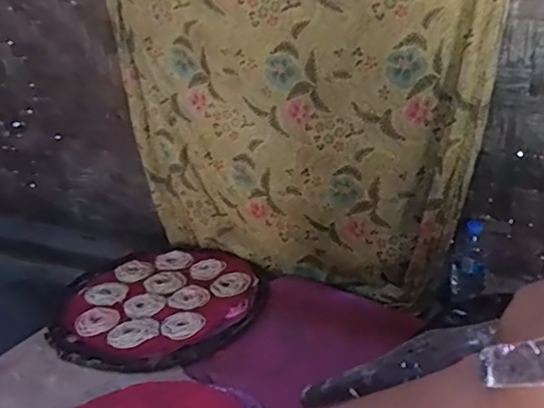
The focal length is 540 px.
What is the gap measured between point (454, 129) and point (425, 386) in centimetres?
62.1

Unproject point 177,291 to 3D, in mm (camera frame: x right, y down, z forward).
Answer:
(-193, 180, 1115)

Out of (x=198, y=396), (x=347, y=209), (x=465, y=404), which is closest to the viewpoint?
(x=465, y=404)

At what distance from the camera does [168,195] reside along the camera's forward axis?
52.73 inches

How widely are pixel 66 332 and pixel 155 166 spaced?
0.503 m

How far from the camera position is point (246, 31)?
1.033 m

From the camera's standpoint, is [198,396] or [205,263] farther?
[205,263]

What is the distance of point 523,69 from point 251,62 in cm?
49.8

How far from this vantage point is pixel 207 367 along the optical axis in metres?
0.908

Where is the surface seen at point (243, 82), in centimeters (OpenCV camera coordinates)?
(-5.8, -24.5, 108.9)

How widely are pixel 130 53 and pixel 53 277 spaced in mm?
823

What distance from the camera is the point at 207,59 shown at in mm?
1121

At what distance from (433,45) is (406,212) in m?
0.314

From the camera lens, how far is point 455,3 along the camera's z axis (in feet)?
2.872

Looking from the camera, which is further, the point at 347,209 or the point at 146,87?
the point at 146,87

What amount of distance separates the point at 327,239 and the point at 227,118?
335 millimetres

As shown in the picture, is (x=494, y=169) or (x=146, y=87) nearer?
(x=494, y=169)

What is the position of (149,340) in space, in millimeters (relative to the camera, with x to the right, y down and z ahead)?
(-221, 247, 988)

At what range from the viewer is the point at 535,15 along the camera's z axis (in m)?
0.864

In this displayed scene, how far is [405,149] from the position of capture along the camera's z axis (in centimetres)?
97.7

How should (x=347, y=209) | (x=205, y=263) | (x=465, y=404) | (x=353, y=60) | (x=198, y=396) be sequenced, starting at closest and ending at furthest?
(x=465, y=404)
(x=198, y=396)
(x=353, y=60)
(x=347, y=209)
(x=205, y=263)

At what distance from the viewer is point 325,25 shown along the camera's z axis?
3.065ft

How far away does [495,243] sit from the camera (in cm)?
106.5
